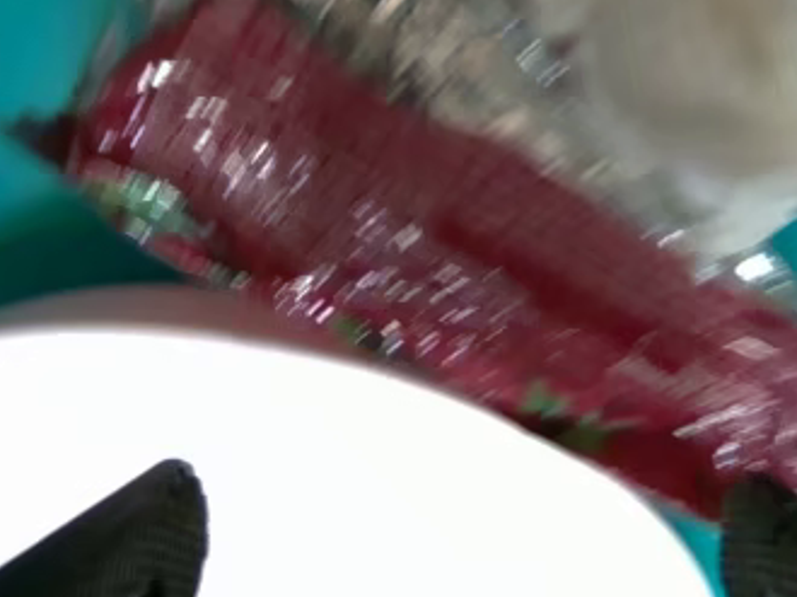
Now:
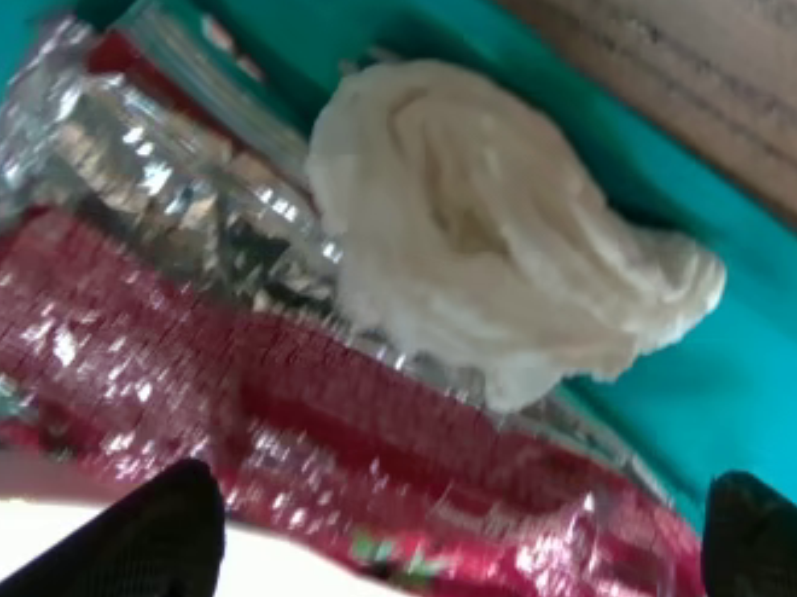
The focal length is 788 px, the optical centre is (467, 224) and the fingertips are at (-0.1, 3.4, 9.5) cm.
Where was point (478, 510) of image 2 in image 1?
[669, 368]
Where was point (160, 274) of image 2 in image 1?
[345, 77]
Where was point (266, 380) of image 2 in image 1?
[455, 208]
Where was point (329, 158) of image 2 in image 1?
out of view
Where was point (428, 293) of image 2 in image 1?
[657, 103]
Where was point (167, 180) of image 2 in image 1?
out of view
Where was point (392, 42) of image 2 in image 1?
out of view
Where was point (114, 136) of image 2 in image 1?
out of view
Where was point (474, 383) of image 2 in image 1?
[694, 217]
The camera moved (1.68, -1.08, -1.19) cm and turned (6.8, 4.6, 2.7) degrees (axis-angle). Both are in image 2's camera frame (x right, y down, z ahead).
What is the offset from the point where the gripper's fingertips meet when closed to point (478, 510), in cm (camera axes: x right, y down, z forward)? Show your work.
Same point in image 1: (669, 368)
Lens distortion: small
With the camera's turn undone = (669, 368) rotated by (-6.8, -4.6, -2.7) degrees = (616, 455)
Disparity in x = 616 - 478 = 138 px
Pixels from centre = 616 - 467 = 149 px
Depth = (focal length * move right - pixels from centre * move ahead) / disparity = (788 * 1.68 - 149 * (-1.19)) / 138 = (1323.84 - (-177.31)) / 138 = 1501.15 / 138 = 10.9 cm
Right of the camera = (x - centre x) * depth / focal length = (478 - 467) * 10.9 / 788 = 0.2 cm
Down from the camera = (y - centre y) * depth / focal length = (510 - 224) * 10.9 / 788 = 4.0 cm
Offset = (right, down, depth) - fingertips = (0.2, 4.0, 10.9) - (-0.1, 3.4, 9.5) = (0.3, 0.6, 1.4) cm
Between the fingers? maybe
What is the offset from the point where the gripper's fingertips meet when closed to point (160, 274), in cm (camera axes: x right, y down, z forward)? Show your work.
Same point in image 1: (345, 77)
Lens distortion: small
With the camera's turn undone = (345, 77) rotated by (-6.8, -4.6, -2.7) degrees = (277, 178)
Disparity in x = 277 - 160 = 117 px
Pixels from centre = 277 - 467 = -190 px
Depth = (focal length * move right - pixels from centre * move ahead) / disparity = (788 * 1.68 - (-190) * (-1.19)) / 117 = (1323.84 - 226.1) / 117 = 1097.74 / 117 = 9.4 cm
Right of the camera = (x - centre x) * depth / focal length = (160 - 467) * 9.4 / 788 = -3.7 cm
Down from the camera = (y - centre y) * depth / focal length = (274 - 224) * 9.4 / 788 = 0.6 cm
Offset = (right, down, depth) - fingertips = (-3.7, 0.6, 9.4) - (-0.1, 3.4, 9.5) = (-3.6, -2.8, -0.1) cm
Between the fingers? no
